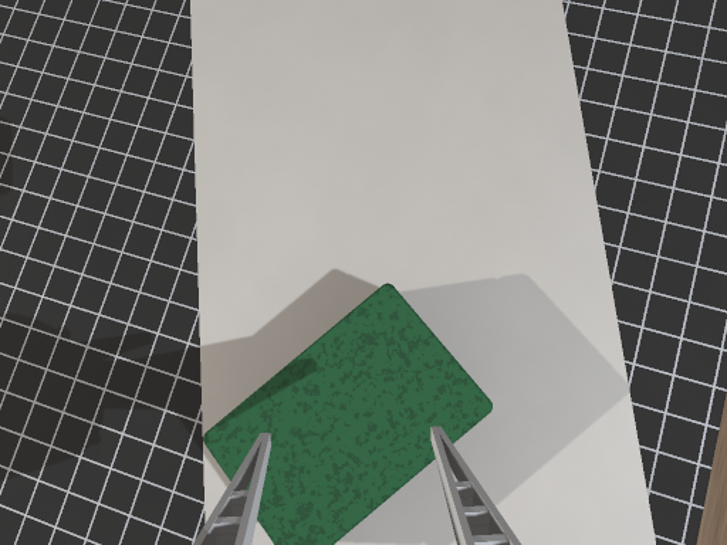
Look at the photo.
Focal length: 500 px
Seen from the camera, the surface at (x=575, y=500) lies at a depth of 22.5 cm.
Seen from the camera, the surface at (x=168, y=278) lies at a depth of 26.4 cm.
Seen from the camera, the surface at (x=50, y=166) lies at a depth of 28.3 cm.
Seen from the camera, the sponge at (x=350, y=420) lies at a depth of 20.7 cm.
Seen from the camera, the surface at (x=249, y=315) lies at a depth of 25.5 cm.
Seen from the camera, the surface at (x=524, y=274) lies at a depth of 24.3 cm.
